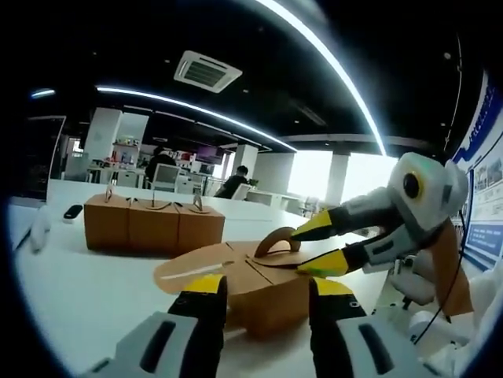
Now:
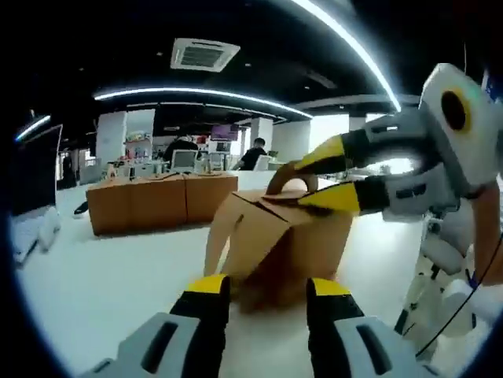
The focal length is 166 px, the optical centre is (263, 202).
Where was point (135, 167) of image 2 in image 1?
[119, 172]
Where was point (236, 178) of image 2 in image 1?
[223, 218]
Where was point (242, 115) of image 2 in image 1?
[229, 139]
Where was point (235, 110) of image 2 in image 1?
[224, 133]
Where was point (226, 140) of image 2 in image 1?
[210, 163]
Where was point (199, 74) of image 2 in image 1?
[198, 91]
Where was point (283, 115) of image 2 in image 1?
[268, 145]
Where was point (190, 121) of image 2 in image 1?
[179, 136]
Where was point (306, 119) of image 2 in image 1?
[291, 152]
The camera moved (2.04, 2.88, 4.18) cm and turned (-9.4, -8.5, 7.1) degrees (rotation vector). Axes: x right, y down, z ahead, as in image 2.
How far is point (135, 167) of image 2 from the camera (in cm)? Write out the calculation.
Match in image 1: (119, 172)
Lens distortion: too large to triangulate
Depth ≈ 228.8 cm
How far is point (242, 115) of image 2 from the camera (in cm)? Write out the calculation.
Match in image 1: (229, 139)
Lens distortion: too large to triangulate
Depth ≈ 524.2 cm
